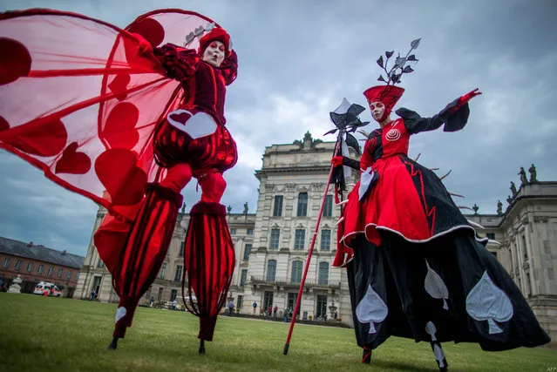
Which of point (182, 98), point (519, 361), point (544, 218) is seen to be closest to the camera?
point (182, 98)

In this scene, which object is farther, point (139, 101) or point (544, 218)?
point (544, 218)

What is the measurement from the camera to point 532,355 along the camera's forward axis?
857 cm

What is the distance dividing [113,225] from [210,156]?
928mm

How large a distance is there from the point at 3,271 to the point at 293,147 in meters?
46.5

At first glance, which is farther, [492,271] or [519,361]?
[519,361]

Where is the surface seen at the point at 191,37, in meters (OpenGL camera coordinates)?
(-0.83, 1.42, -3.39)

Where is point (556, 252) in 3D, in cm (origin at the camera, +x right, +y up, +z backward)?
(2058, -490, -2630)

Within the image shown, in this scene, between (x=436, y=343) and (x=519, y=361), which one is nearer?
(x=436, y=343)

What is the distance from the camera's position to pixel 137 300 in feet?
7.86

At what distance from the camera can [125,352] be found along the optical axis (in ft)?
7.22

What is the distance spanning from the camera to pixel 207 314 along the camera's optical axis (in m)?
2.71

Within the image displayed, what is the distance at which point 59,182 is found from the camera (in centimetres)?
262

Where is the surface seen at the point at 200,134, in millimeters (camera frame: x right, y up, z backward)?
(-611, 405, -2801)

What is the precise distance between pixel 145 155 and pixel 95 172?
0.49 m

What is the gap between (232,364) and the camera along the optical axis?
7.40 ft

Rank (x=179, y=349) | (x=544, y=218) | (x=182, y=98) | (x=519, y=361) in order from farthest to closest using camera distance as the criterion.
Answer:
(x=544, y=218), (x=519, y=361), (x=182, y=98), (x=179, y=349)

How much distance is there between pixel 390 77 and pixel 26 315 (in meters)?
5.10

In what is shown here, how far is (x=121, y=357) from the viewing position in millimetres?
1968

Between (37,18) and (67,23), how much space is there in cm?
19

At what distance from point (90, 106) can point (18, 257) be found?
2497 inches

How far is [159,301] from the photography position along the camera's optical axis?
3878 cm

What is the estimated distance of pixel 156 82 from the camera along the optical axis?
3.27 metres
